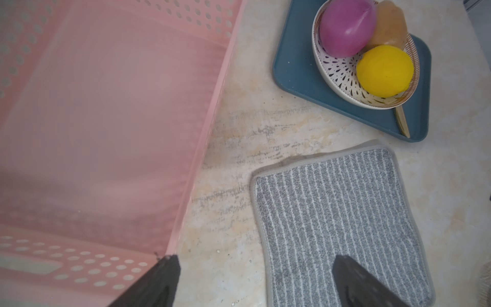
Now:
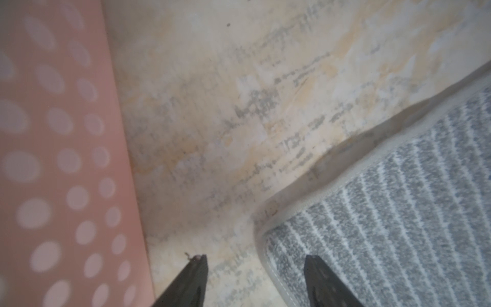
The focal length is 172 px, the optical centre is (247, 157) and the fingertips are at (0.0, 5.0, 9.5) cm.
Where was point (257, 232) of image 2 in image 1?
[252, 178]
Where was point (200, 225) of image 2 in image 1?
[228, 167]
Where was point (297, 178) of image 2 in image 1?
[274, 163]
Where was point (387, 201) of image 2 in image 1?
[307, 184]
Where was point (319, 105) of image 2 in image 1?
[288, 139]
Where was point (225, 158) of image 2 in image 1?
[248, 144]
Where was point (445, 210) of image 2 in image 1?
[329, 196]
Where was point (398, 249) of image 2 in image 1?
[310, 208]
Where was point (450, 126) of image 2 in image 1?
[333, 164]
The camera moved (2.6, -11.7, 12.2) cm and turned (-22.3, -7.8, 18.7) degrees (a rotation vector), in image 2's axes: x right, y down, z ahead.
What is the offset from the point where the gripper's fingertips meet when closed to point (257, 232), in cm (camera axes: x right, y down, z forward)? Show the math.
Match in image 1: (252, 178)
Lens distortion: small
Without the rotation = (252, 178) rotated by (22.3, 7.8, -18.7) degrees = (272, 104)
Shift in y = 104 - 232 = -128 px
Pixels from centre = 104 - 157 = -53 px
Depth = (focal length × move down - pixels from centre × move ahead) / shift = (172 × (-11.7) - (-53) × 12.2) / (-128) = (-2012.4 - (-646.6)) / (-128) = -1365.8 / (-128) = 10.7 cm
Right of the camera ≈ 0.6 cm
Down from the camera ≈ 4.4 cm
Offset = (right, down, depth) - fingertips = (0.6, 4.4, 10.7) - (0.0, 5.0, 9.5) = (0.6, -0.6, 1.2) cm
Between the fingers? maybe
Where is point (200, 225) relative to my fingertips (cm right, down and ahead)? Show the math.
Match in image 1: (228, 167)
Lens distortion: small
Without the rotation = (228, 167) rotated by (22.3, 7.8, -18.7) degrees = (244, 101)
Shift in y = 101 - 225 = -124 px
Pixels from centre = 101 - 157 = -56 px
Depth = (focal length × move down - pixels from centre × move ahead) / shift = (172 × (-11.7) - (-56) × 12.2) / (-124) = (-2012.4 - (-683.2)) / (-124) = -1329.2 / (-124) = 10.7 cm
Right of the camera ≈ -3.0 cm
Down from the camera ≈ 4.0 cm
Offset = (right, down, depth) - fingertips = (-3.0, 4.0, 10.7) - (0.0, 5.0, 9.5) = (-3.0, -1.0, 1.2) cm
Between the fingers? no
